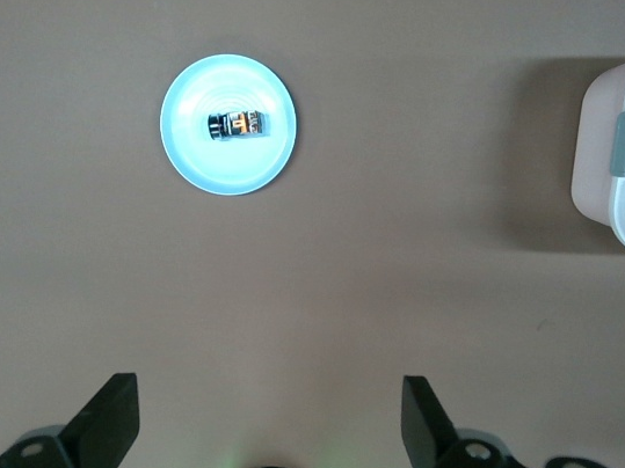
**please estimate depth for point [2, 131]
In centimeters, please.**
63.0 centimeters

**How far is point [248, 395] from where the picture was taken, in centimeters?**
69.5 centimeters

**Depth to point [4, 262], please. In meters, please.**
0.669 meters

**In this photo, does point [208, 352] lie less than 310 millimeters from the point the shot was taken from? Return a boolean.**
false

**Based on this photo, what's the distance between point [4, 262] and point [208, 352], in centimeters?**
34.2 centimeters

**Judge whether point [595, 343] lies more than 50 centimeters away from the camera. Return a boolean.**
true

